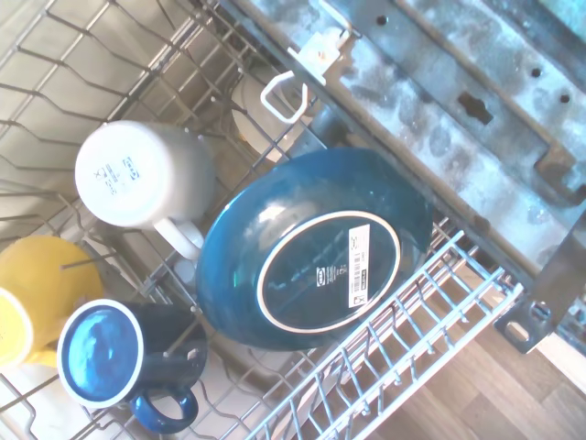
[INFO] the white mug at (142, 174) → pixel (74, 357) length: 161 mm.
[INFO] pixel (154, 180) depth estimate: 441 mm.
